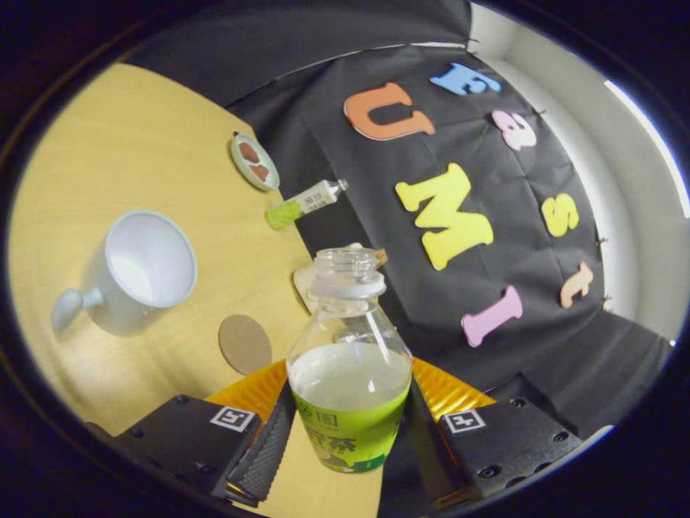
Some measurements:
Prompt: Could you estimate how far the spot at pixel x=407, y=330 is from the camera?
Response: 30.2 inches

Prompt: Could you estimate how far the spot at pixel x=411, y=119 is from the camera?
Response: 25.7 inches

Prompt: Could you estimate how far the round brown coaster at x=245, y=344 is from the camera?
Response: 11.7 inches

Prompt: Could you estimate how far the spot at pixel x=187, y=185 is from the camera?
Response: 12.4 inches

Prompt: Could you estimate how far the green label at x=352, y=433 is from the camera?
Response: 3.2 inches

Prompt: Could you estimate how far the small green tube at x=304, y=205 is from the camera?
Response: 19.9 inches

